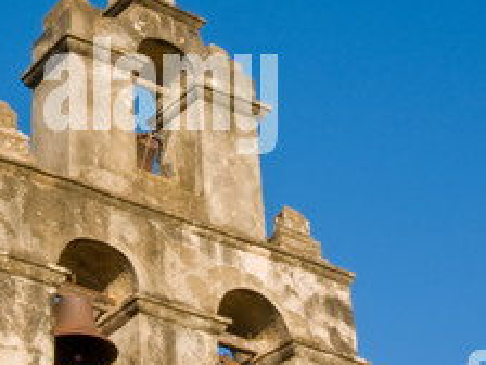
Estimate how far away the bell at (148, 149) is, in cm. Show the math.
Edges: (147, 132), (149, 172)
True span ≈ 33.4 cm
Span in the image = √((149 - 147)² + (172 - 132)²) = 40 px
Focal length ≈ 1770 px
Distance from the camera = focal length × true span / span in the image = 1770 × 33.4 / 40 = 1478.0 cm
